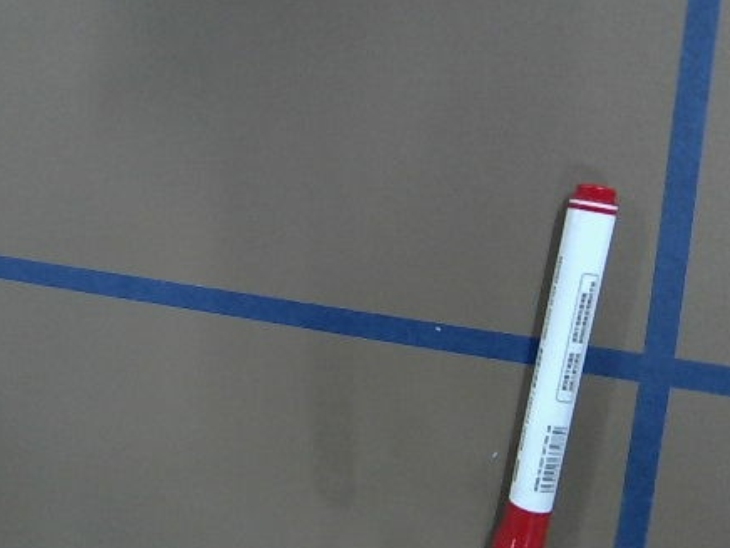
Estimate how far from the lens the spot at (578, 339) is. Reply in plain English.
I'd estimate 264 millimetres.
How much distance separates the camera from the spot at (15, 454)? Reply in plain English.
It's about 333 millimetres away.
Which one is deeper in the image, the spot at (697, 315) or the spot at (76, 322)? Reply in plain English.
The spot at (76, 322), by depth.
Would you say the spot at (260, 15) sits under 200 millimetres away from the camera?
No.
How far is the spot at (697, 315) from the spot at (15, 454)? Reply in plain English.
About 281 millimetres apart.
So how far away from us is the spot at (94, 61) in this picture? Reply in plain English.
About 309 millimetres from the camera.
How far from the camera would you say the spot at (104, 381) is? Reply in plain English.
The spot at (104, 381) sits about 320 millimetres away.
